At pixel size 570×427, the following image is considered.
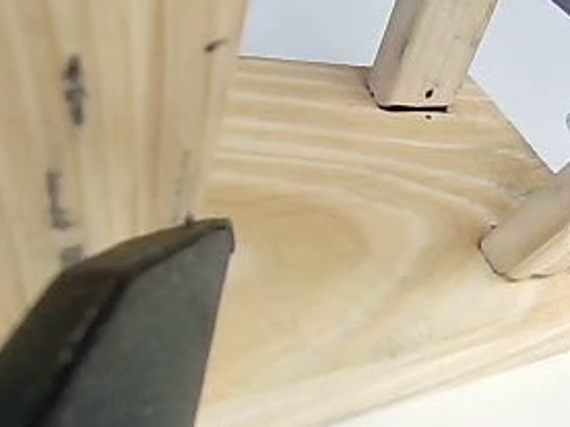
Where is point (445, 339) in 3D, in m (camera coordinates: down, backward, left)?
(0.040, -0.195, -0.050)

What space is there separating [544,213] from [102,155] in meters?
0.133

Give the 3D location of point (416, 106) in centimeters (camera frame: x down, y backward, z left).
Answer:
(-4.7, -27.0, -5.7)

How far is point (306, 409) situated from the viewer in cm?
17.7

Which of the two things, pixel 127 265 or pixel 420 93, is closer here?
pixel 127 265

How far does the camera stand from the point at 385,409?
0.188 metres

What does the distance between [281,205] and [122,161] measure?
0.332ft

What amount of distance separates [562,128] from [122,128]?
0.276m

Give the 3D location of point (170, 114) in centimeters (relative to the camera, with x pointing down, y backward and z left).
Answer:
(-1.8, -11.6, 2.0)

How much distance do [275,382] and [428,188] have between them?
0.100 meters

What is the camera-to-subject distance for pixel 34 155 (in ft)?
0.382

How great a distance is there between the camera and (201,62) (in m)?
0.111

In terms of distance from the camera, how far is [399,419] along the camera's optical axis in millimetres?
187

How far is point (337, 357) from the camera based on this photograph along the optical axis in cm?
18.3

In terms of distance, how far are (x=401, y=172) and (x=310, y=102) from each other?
0.050 metres

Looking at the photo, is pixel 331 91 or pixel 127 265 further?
pixel 331 91

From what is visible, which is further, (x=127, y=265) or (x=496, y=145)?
(x=496, y=145)

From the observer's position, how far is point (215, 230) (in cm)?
9.7

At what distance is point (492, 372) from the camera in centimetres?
20.2

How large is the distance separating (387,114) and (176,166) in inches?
6.16

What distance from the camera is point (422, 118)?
270 mm
